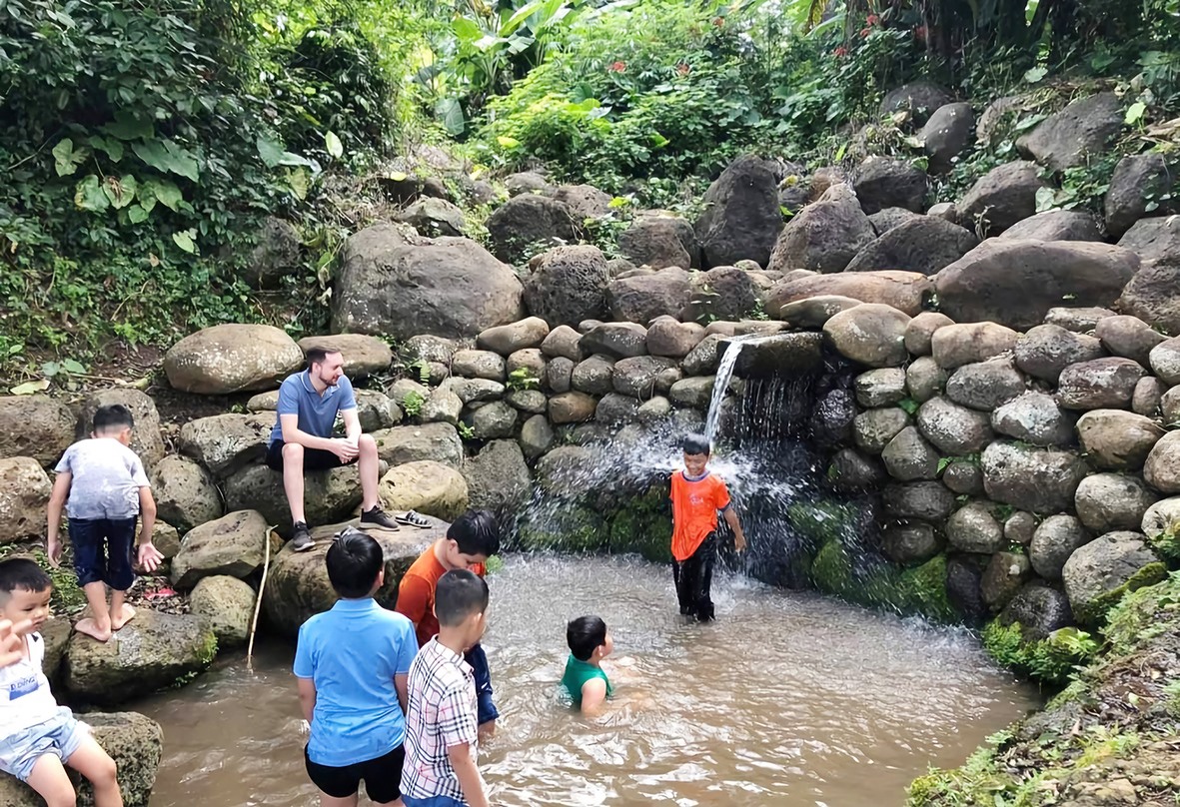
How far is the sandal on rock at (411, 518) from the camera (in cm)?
591.8
